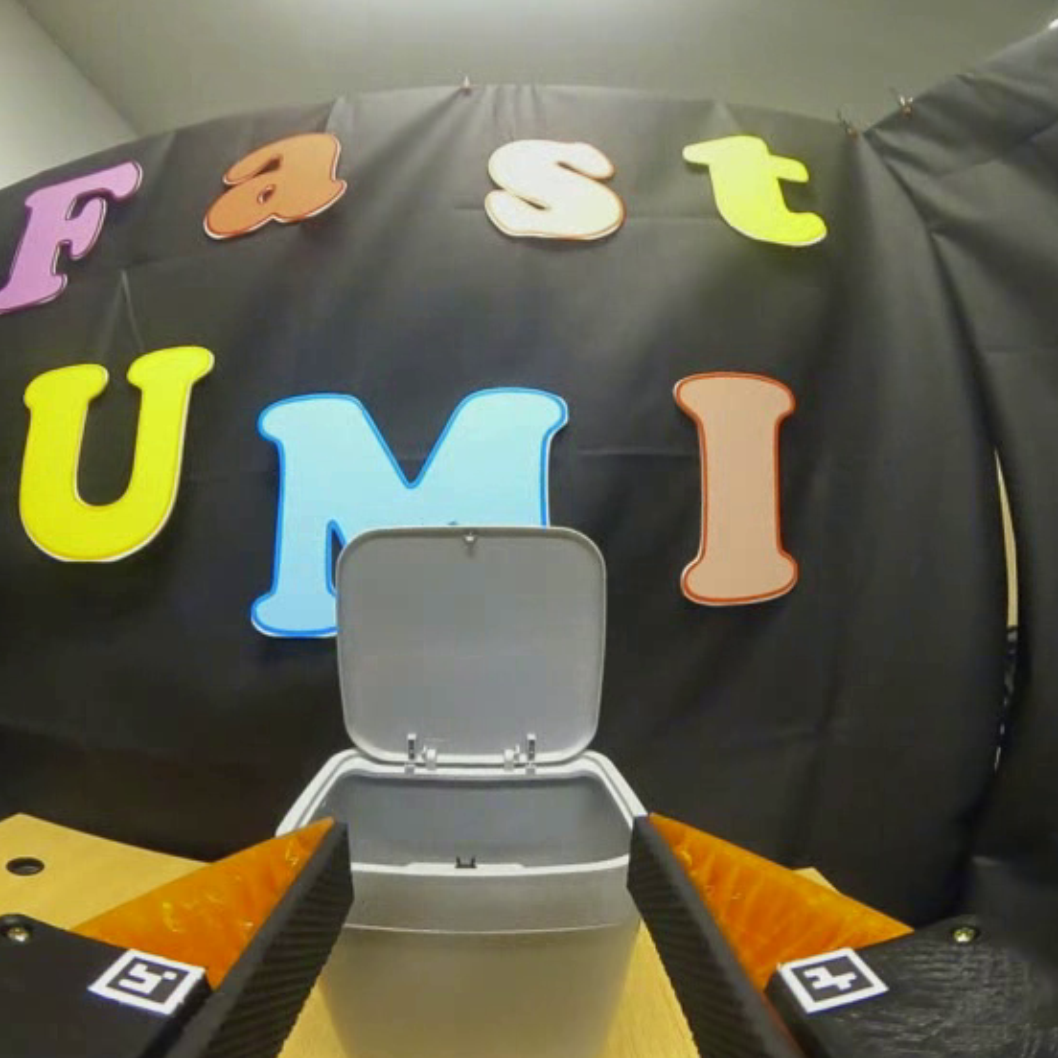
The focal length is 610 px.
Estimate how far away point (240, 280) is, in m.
0.672
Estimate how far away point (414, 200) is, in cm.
67.3
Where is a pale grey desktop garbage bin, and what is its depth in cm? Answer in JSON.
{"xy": [480, 957], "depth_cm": 23.9}
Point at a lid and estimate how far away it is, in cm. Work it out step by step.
Location: (472, 598)
Opposite edges: (336, 645), (602, 645)
Apparent size = 602 - 336 = 266 px
True size ≈ 19.2 cm
Depth = focal length × true size / apparent size = 610 × 19.2 / 266 = 44.0 cm
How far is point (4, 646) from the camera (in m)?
0.644
